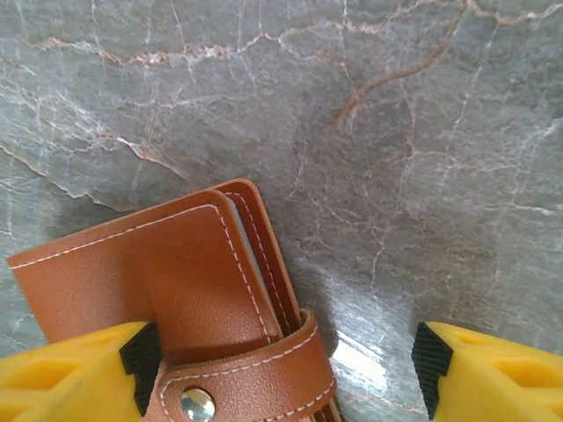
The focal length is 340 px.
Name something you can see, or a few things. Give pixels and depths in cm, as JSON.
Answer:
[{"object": "strap", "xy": [255, 365], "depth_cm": 8.3}]

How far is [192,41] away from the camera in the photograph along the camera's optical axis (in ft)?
0.29

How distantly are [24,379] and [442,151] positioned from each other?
0.10m

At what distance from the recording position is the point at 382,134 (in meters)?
0.09

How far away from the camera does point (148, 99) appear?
0.311 feet

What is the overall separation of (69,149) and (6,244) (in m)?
0.04

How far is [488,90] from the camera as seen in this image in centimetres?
7.9

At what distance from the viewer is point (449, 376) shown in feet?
0.24

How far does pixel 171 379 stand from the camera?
0.291 ft

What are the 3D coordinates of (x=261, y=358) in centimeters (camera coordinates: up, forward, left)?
(-3.6, 8.3, 0.6)

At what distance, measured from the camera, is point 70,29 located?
9.4 centimetres

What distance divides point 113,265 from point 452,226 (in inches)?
3.48

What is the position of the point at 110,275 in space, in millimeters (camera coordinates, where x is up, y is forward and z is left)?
(-18, 90, 46)

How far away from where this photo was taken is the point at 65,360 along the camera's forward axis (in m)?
0.07
